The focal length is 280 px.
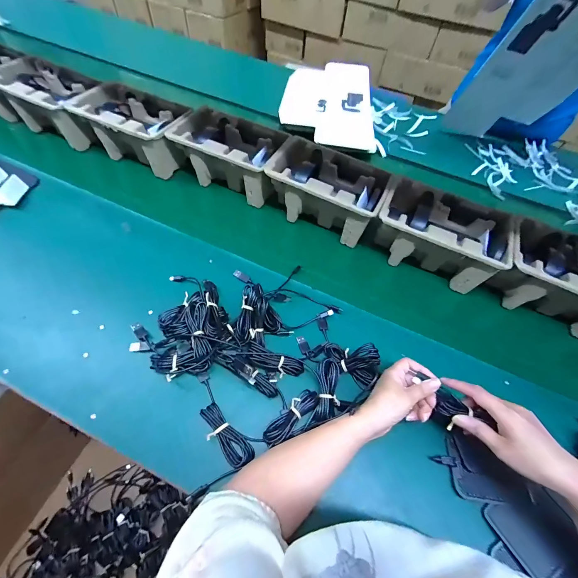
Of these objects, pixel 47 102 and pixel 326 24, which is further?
pixel 326 24

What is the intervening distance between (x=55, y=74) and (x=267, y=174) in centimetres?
60.6

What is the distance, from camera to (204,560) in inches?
8.24

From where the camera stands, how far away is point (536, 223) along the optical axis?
0.500 meters

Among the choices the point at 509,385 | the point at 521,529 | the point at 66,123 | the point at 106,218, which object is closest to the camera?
the point at 521,529

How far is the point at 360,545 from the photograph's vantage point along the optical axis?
8.32 inches

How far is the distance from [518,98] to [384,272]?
0.651 meters

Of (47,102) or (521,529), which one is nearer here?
(521,529)

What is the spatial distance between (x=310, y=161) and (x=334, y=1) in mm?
1571

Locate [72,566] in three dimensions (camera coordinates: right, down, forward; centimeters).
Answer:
(-47.9, 61.5, 62.9)

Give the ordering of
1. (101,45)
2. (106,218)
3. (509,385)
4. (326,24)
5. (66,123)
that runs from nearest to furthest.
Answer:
(509,385) < (106,218) < (66,123) < (101,45) < (326,24)

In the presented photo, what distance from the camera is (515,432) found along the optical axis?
0.321 metres

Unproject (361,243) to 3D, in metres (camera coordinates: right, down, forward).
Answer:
(0.150, -0.095, 0.590)

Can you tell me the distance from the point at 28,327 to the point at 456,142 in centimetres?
111.4

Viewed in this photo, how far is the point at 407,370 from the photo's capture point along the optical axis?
404 millimetres

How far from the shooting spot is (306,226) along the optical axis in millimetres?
611

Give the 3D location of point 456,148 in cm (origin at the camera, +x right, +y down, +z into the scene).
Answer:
(50.2, -42.1, 84.8)

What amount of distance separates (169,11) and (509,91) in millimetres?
1900

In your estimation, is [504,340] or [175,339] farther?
[504,340]

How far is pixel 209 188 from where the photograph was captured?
0.652 meters

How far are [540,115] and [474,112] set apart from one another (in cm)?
18.9

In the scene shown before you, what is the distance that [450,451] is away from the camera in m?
0.391

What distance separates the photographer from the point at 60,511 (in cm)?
68.7
